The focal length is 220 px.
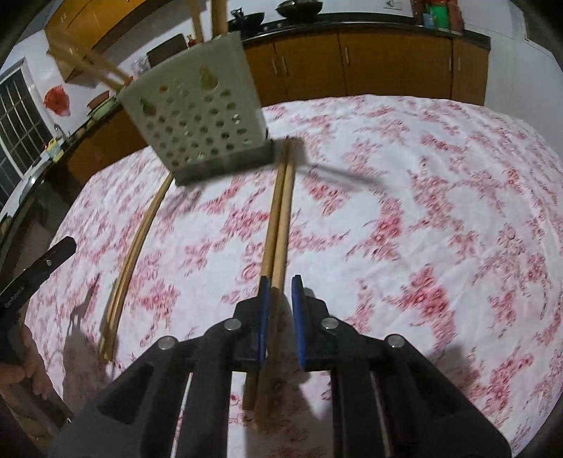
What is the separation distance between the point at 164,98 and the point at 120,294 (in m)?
0.20

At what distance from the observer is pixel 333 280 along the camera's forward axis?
135mm

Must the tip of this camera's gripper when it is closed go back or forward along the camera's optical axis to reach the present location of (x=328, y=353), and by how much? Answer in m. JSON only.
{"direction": "back", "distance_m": 0.061}

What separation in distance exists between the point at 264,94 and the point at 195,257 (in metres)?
1.37

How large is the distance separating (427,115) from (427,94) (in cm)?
132.6

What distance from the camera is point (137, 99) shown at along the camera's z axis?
5.94 inches

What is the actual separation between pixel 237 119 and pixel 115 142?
78.91 inches

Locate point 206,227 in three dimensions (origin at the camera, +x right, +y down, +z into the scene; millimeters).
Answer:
(-68, -2, 193)

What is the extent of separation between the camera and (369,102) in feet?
0.93

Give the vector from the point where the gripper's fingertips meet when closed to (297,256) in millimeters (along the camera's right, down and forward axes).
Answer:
(11, -18, 23)

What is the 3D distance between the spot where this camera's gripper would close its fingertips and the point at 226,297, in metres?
0.04

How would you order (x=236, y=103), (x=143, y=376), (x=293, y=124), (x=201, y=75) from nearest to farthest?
(x=143, y=376) < (x=201, y=75) < (x=236, y=103) < (x=293, y=124)

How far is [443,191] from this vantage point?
0.15 metres

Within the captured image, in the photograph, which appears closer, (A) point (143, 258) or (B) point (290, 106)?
(A) point (143, 258)

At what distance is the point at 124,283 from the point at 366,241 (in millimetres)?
226

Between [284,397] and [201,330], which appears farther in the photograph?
[201,330]

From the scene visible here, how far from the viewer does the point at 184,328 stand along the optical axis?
138mm

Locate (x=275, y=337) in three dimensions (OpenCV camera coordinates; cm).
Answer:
(-0.3, 6.6, 12.2)

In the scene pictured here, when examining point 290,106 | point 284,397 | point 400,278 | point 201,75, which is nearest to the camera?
point 284,397

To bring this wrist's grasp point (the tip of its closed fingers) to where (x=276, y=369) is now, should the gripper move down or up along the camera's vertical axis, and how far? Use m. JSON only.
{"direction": "down", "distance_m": 0.046}

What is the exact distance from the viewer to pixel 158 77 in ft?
0.45

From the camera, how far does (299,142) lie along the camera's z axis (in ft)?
0.80

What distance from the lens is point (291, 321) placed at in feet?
0.41

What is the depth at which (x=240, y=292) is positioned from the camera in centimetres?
14.6

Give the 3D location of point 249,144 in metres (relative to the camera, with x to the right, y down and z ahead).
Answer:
(-0.032, -0.089, 0.213)

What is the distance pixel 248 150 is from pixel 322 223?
0.12 m
